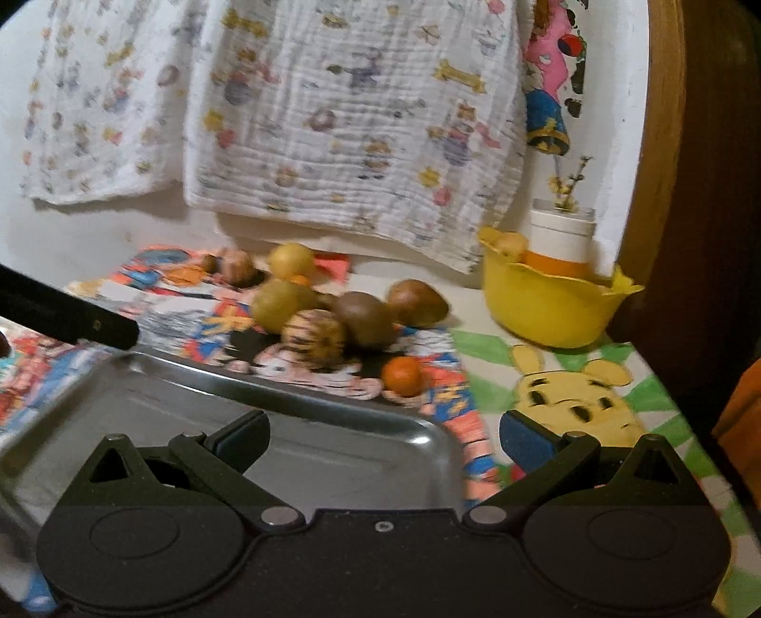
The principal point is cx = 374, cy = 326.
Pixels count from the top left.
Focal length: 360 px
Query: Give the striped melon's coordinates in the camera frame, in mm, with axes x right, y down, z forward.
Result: (-57, 7, 289)
